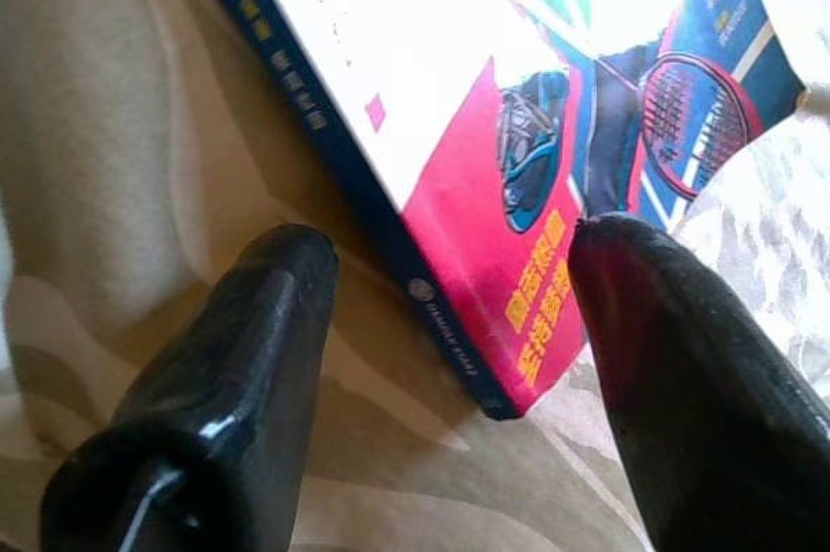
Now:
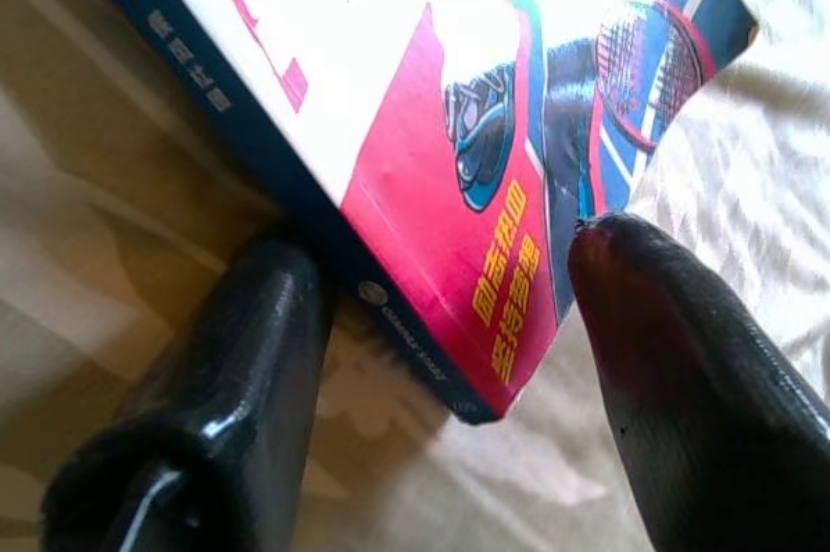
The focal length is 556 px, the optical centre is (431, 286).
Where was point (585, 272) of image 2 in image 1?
on the gripper
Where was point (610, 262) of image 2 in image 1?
on the gripper
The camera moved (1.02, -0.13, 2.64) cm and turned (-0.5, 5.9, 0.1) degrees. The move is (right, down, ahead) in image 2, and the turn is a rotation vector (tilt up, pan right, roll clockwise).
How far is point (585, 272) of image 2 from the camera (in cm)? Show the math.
Same point in image 1: it moves with the camera, so can't triangulate
Depth by eye: about 9.5 cm
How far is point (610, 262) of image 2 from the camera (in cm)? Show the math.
Same point in image 1: it moves with the camera, so can't triangulate
Depth by eye: about 8.5 cm
